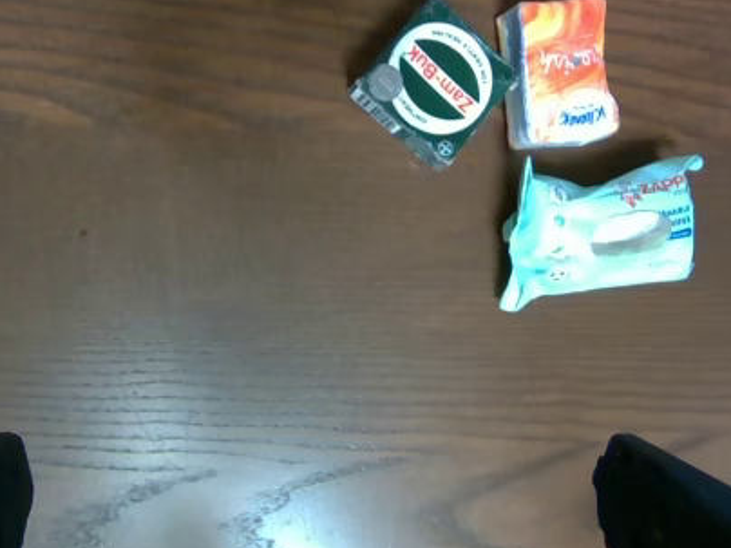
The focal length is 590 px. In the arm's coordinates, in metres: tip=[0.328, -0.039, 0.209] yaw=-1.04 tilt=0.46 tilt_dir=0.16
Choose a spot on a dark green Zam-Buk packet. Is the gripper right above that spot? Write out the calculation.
Dark green Zam-Buk packet: pixel (431, 89)
Where the gripper would land: (232, 313)
Error right in the picture ≈ 0.097 m
Error up in the picture ≈ 0.116 m
Picture right, in the arm's axes = (cos(yaw), sin(yaw)) = (cos(-1.04), sin(-1.04)) = (0.506, -0.862)
Picture up, in the arm's axes = (-sin(yaw), cos(yaw)) = (0.862, 0.506)
Move = error right × picture right + error up × picture up = 0.097 × (0.506, -0.862) + 0.116 × (0.862, 0.506) = (0.149, -0.025) m
New position = tip + move = (0.328, -0.039) + (0.149, -0.025) = (0.477, -0.064) m
Length of the move = √(0.149² + (-0.025)²) = 0.151 m
Lined up (within 0.02 m)? 0.151 ≥ 0.02, so no
